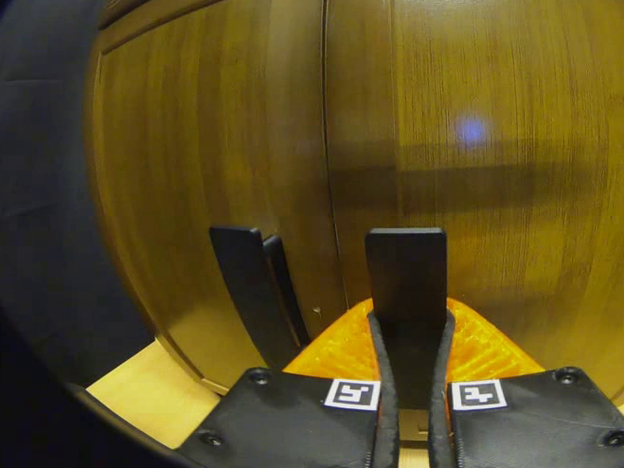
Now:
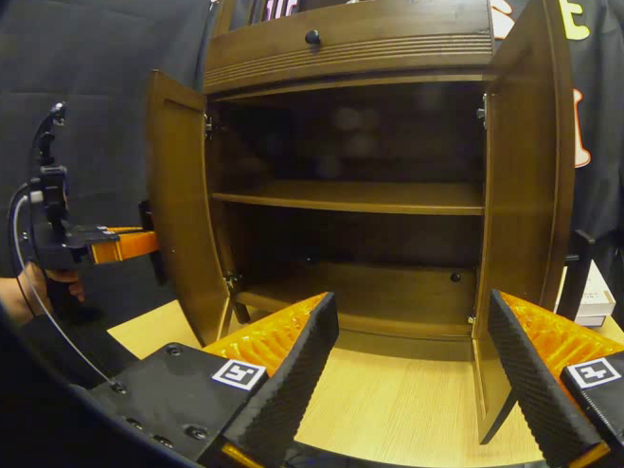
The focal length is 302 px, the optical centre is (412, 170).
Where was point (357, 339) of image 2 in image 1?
hidden
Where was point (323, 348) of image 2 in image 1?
on the gripper
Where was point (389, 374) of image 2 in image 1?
hidden
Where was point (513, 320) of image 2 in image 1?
on the gripper
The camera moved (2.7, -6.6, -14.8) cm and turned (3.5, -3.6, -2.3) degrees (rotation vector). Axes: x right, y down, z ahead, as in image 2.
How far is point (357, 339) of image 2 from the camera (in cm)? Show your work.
In image 1: hidden, so can't triangulate
Depth by eye ≈ 56.9 cm
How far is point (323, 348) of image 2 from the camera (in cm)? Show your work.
In image 1: it moves with the camera, so can't triangulate
Depth by eye ≈ 10.9 cm
